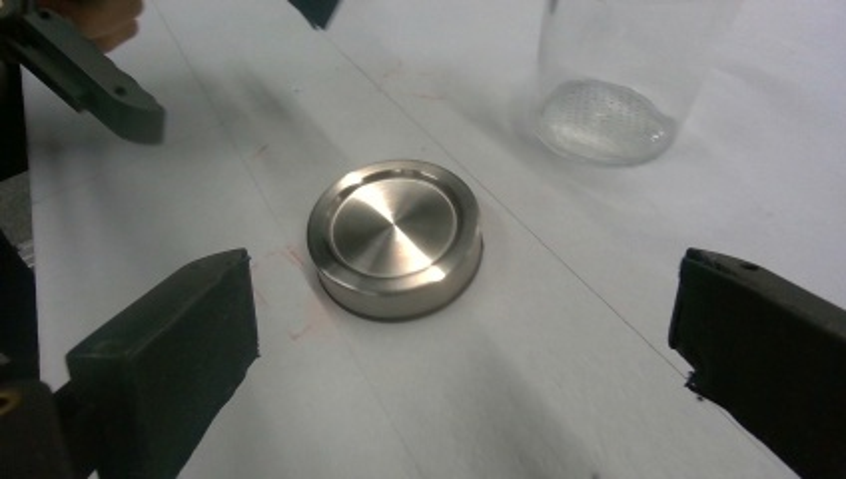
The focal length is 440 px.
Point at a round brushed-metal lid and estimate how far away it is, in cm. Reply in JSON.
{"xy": [396, 234], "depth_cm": 17.5}
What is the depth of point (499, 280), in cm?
17.8
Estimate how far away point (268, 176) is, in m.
0.227
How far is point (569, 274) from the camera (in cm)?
17.7
